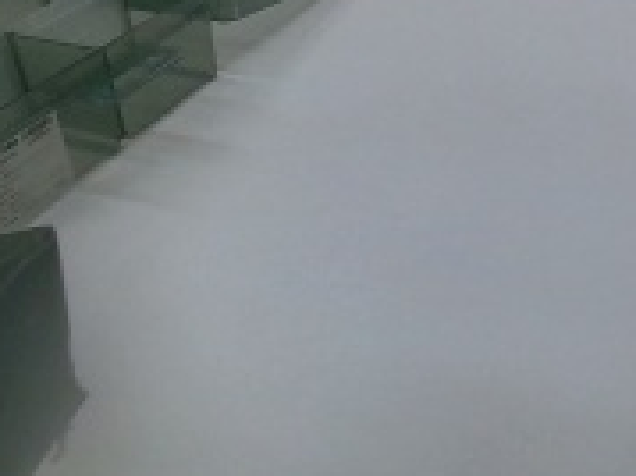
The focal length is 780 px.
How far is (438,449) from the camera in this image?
182 mm

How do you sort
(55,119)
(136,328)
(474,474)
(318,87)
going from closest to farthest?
1. (474,474)
2. (136,328)
3. (55,119)
4. (318,87)

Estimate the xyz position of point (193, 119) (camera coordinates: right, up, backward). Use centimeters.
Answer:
(-4.9, 4.8, -31.2)

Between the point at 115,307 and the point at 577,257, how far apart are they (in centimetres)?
13.7

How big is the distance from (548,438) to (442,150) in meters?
0.126

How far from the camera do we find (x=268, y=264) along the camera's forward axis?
9.41 inches

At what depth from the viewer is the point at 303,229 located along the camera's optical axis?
0.251m

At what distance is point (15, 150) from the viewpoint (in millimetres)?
251

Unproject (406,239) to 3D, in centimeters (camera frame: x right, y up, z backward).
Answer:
(2.8, 0.0, -24.1)

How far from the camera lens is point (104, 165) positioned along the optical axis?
0.291 m

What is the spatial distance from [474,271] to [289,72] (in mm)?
149

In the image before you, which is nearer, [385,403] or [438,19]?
[385,403]

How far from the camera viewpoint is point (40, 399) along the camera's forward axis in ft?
0.286

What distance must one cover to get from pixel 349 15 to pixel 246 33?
0.052 m

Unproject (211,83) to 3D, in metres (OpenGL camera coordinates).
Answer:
(-0.045, 0.067, -0.334)

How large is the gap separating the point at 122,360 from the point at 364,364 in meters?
0.066

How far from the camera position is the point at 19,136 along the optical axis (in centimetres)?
25.0

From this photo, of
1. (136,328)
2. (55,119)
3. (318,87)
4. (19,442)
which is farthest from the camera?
(318,87)

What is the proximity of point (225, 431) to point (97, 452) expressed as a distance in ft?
0.101

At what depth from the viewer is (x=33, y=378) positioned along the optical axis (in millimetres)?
85

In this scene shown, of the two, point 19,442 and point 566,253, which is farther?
point 566,253

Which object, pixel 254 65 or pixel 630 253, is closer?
pixel 630 253

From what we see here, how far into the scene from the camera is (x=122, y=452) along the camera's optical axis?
0.192 metres
